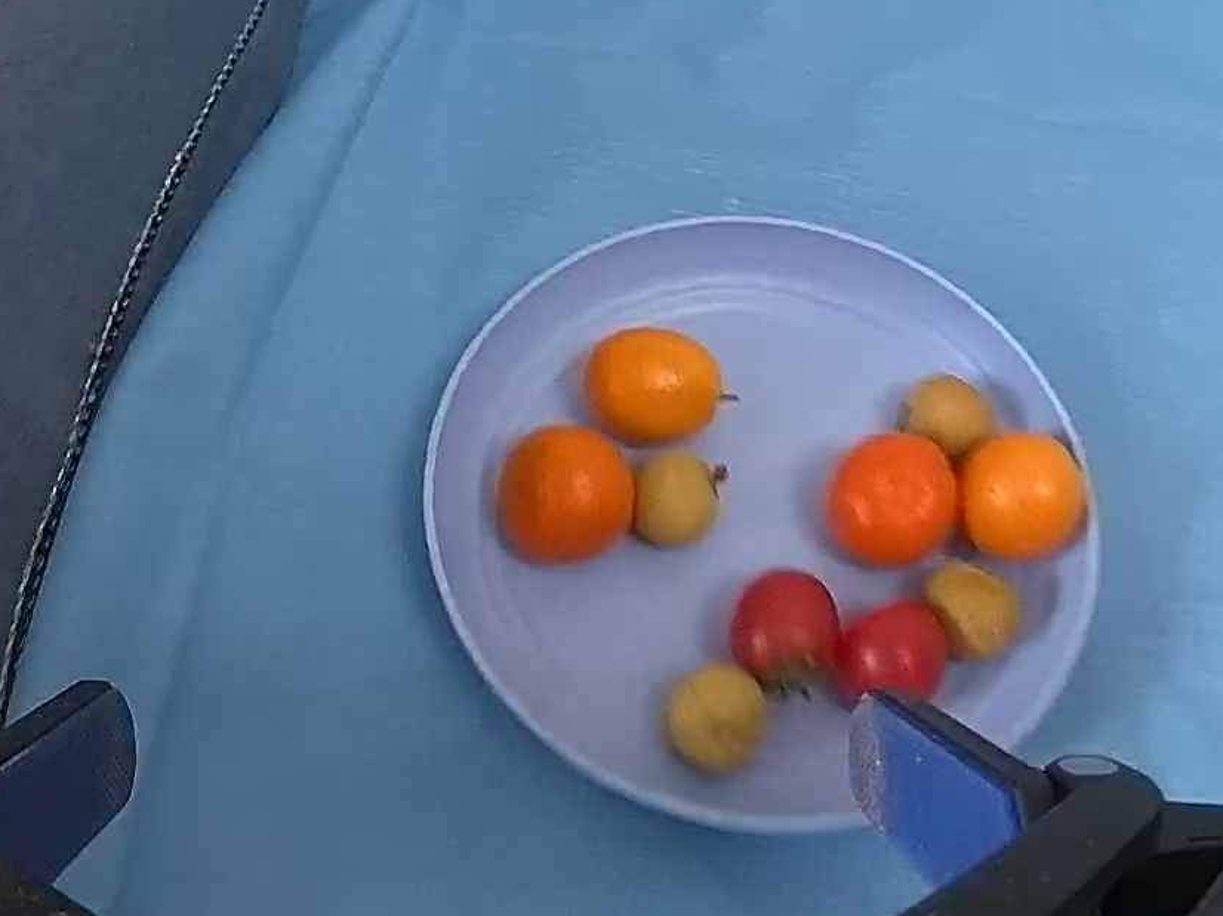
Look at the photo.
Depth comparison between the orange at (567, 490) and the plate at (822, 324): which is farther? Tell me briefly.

The plate.

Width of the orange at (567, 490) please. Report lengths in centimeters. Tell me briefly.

Just about 3.6 centimetres.

